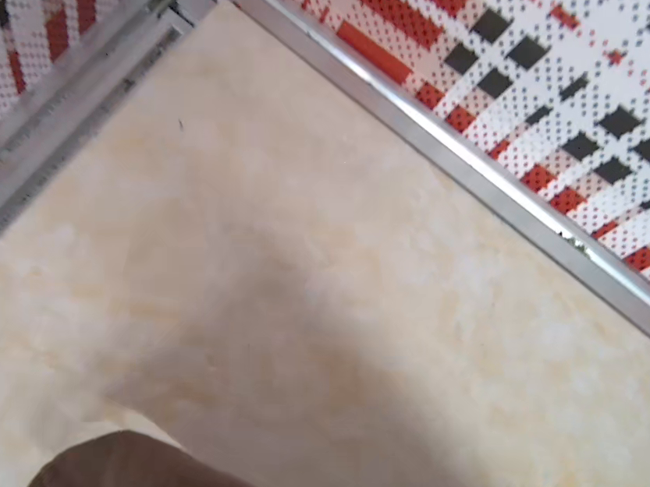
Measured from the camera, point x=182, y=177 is 33.0 centimetres away.
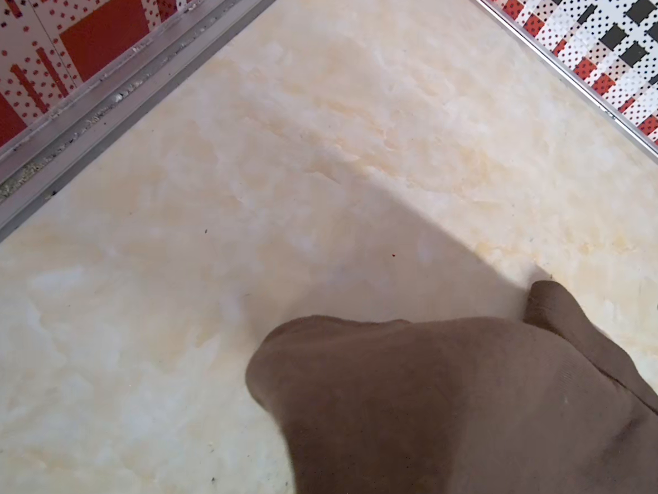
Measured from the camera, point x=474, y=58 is 36.4 centimetres away.
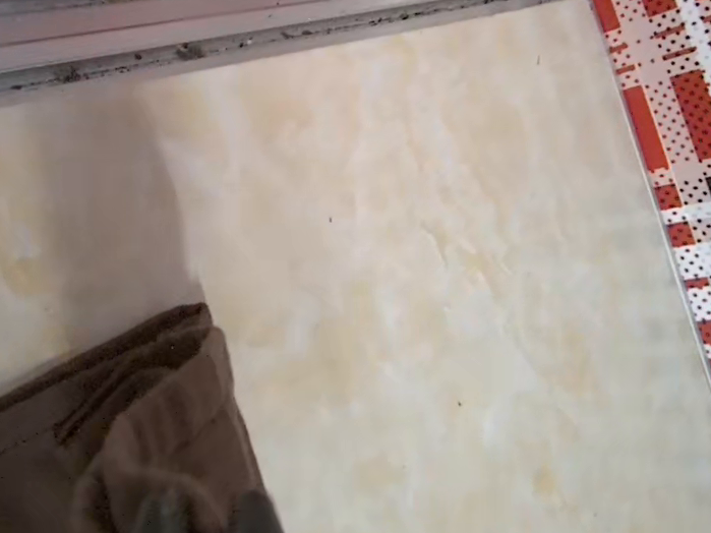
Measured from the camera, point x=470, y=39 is 43.8 centimetres away.
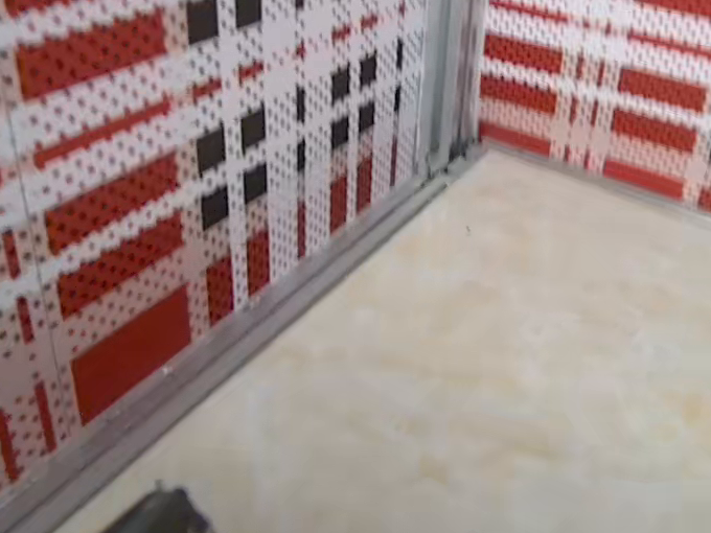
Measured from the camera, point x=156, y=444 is 34.2 centimetres away.
